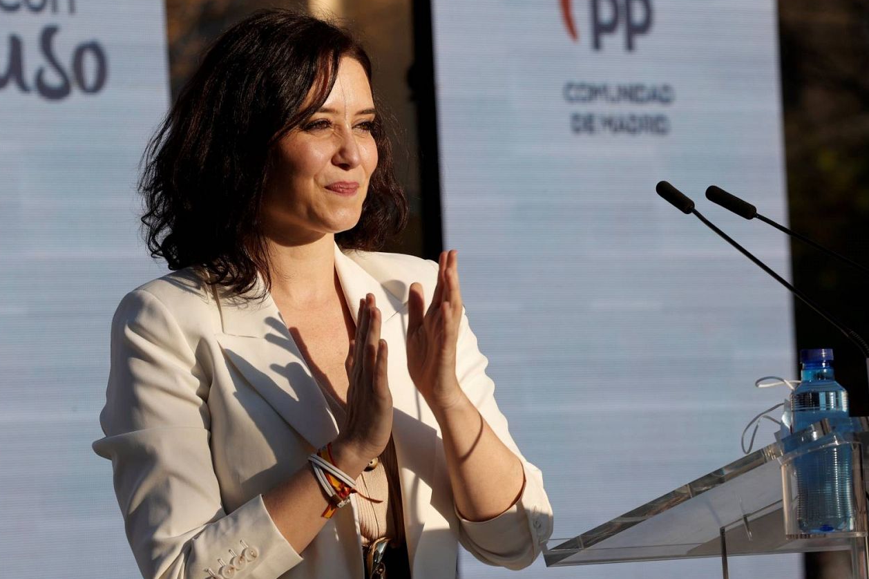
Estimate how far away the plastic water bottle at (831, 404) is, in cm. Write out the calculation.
Endpoints: (817, 348), (826, 533)
Physical size ≈ 19.6 cm
Size in the image = √((826 − 817)² + (533 − 348)²) = 185 px
Focal length ≈ 6120 px
Depth = focal length × physical size / size in the image = 6120 × 19.6 / 185 = 648.4 cm
